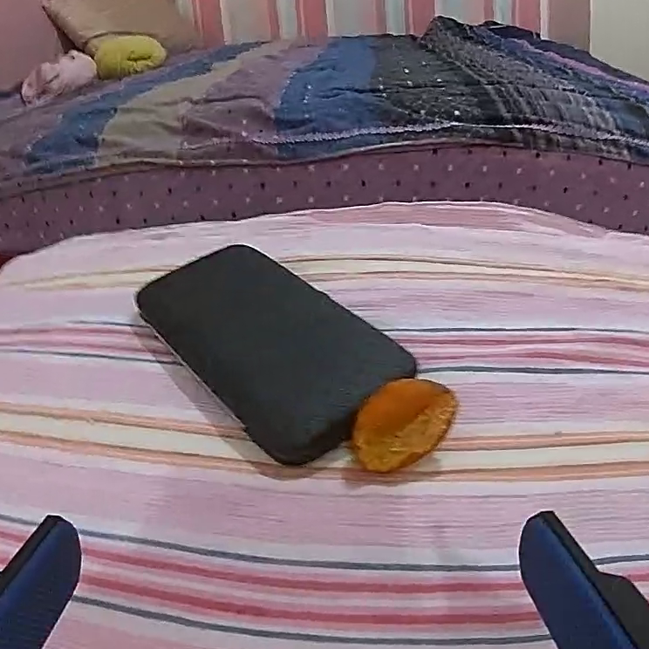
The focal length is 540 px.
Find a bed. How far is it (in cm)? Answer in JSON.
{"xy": [339, 112], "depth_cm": 75.6}
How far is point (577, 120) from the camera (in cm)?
67.8
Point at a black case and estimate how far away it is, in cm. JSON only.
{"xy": [274, 351], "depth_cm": 24.9}
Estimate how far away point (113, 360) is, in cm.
27.5
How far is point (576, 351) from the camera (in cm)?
24.7
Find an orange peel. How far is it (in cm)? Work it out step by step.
Pixel: (400, 426)
Edge pixels: (355, 461), (446, 387)
Span in pixels = √((446 - 355)² + (461 - 387)²) = 117 px
Actual span ≈ 4.5 cm
Depth = focal length · actual span / span in pixels = 540 · 4.5 / 117 = 20.8 cm
